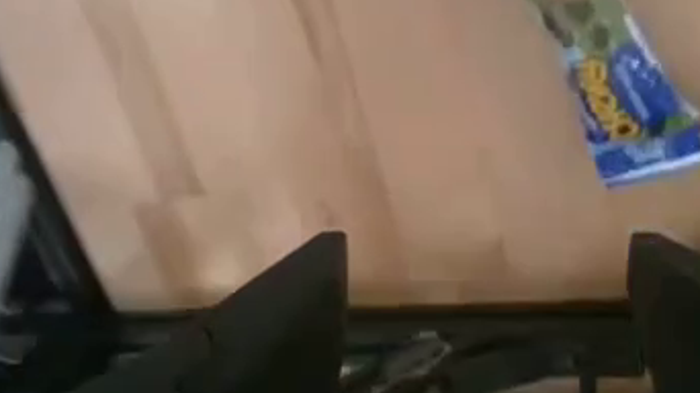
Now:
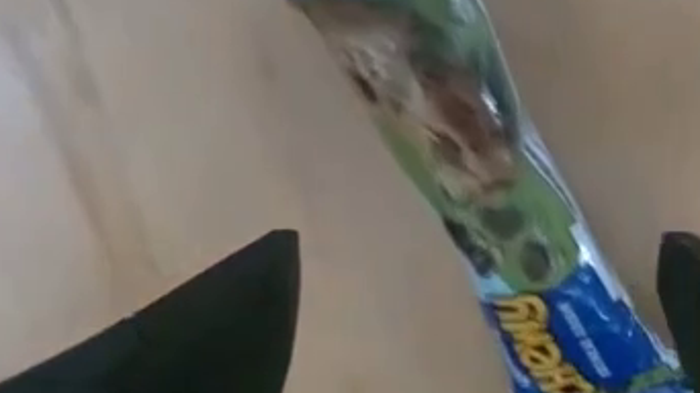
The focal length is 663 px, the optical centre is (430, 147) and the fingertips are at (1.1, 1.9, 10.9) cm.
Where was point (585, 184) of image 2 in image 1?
out of view
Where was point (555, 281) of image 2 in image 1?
[613, 50]
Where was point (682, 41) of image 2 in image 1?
out of view
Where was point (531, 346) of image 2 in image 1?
[598, 98]
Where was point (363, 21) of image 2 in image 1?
out of view
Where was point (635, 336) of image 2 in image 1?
[665, 91]
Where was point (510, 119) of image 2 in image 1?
out of view
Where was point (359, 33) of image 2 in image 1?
out of view
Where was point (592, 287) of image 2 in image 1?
[637, 56]
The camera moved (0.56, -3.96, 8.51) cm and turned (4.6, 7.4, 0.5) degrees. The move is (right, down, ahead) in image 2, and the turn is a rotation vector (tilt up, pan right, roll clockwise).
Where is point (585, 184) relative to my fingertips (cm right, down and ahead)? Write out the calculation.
In image 1: out of view, so can't triangulate
Depth by eye ≈ 13.8 cm
Right of the camera = (x - centre x) × depth / focal length = (585 - 430) × 13.8 / 663 = 3.2 cm
Down from the camera = (y - centre y) × depth / focal length = (184 - 147) × 13.8 / 663 = 0.8 cm
Offset = (right, down, depth) - fingertips = (3.2, 0.8, 13.8) - (1.1, 1.9, 10.9) = (2.1, -1.1, 2.9) cm
Would closing now pinch that exact spot? no
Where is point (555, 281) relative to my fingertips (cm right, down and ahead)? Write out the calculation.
In image 1: (613, 50)
Lens distortion: small
Without the rotation = (613, 50) rotated by (-4.6, -7.4, -0.5) degrees = (522, 105)
Parallax in y = 105 - 281 = -176 px
Pixels from centre = 105 - 147 = -42 px
Depth = (focal length × move down - pixels from centre × move ahead) / parallax = (663 × (-3.96) - (-42) × 8.51) / (-176) = (-2625.48 - (-357.42)) / (-176) = -2268.06 / (-176) = 12.9 cm
Right of the camera = (x - centre x) × depth / focal length = (555 - 430) × 12.9 / 663 = 2.4 cm
Down from the camera = (y - centre y) × depth / focal length = (281 - 147) × 12.9 / 663 = 2.6 cm
Offset = (right, down, depth) - fingertips = (2.4, 2.6, 12.9) - (1.1, 1.9, 10.9) = (1.3, 0.7, 2.0) cm
Would closing now pinch that exact spot? no
